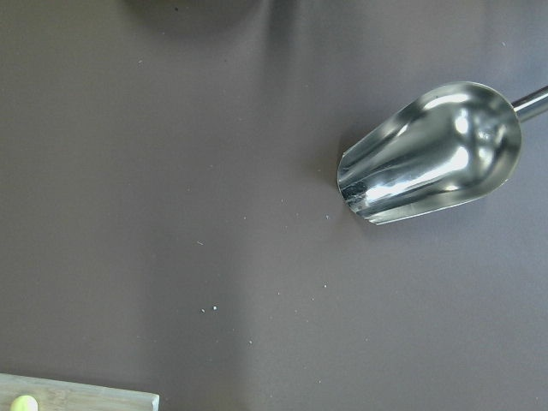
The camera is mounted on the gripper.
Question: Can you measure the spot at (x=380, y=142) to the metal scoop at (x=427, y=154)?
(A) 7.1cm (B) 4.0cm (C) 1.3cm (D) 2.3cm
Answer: B

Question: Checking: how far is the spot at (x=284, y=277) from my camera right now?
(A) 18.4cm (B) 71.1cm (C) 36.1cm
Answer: C

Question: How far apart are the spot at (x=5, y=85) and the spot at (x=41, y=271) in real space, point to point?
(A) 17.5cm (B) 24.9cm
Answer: A

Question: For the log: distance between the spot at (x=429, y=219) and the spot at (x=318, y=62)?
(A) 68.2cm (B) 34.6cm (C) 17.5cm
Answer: C

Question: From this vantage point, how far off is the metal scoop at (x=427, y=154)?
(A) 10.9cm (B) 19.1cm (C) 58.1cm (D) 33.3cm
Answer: D

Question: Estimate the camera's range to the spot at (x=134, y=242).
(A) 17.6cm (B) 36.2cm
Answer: B

